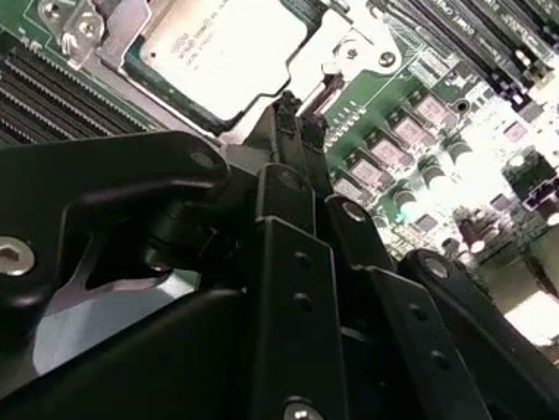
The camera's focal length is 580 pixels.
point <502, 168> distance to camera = 21.5 cm.
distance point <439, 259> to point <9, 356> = 9.1 cm.
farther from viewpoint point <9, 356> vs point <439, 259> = Point <439, 259>.
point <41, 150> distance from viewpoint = 9.1 cm.
